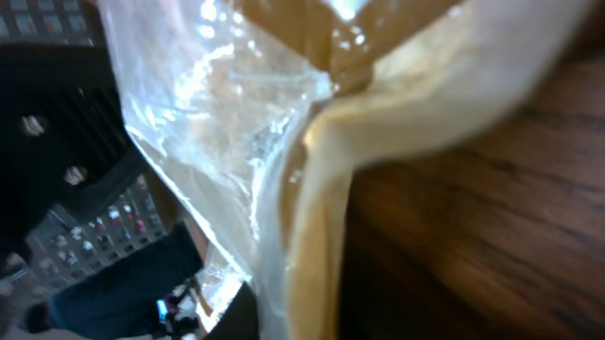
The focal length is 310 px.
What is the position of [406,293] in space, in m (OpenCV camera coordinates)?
(0.024, 0.028, 0.068)

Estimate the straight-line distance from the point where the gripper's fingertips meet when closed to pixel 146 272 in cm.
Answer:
178.0

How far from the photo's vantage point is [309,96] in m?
0.070

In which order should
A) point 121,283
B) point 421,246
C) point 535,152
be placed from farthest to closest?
point 121,283 > point 421,246 > point 535,152

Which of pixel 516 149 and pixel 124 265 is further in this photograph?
pixel 124 265

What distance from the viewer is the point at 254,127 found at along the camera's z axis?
0.288ft

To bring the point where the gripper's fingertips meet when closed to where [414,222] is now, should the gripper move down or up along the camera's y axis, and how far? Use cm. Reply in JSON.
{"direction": "up", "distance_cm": 2.4}

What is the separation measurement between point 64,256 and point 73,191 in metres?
0.371

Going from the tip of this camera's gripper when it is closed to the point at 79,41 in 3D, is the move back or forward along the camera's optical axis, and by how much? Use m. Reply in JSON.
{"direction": "forward", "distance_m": 0.255}

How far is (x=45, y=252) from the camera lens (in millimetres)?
373

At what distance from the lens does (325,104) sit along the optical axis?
0.065 m

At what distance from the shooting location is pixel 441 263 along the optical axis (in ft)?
0.186

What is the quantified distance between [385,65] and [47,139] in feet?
0.366

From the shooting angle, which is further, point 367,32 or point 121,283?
point 121,283

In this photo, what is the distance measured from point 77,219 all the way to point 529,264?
0.441 ft

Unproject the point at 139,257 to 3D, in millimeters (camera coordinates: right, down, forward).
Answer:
(-839, 465, 1595)

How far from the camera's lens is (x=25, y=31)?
0.318 m

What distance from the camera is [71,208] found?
0.111 meters

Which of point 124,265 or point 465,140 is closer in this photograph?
point 465,140

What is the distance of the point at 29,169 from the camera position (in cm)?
10.3

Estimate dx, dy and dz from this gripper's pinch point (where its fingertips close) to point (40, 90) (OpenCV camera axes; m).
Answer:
(-0.083, -0.060, 0.002)

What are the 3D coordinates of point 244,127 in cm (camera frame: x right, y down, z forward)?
(-1.6, -1.2, 9.1)

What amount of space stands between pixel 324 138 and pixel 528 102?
36 mm

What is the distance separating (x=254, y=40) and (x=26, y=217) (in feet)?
0.334

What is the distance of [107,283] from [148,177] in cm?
144.2

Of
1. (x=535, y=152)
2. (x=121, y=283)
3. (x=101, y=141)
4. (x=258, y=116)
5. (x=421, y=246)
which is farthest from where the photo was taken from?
(x=121, y=283)

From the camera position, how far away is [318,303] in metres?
0.067
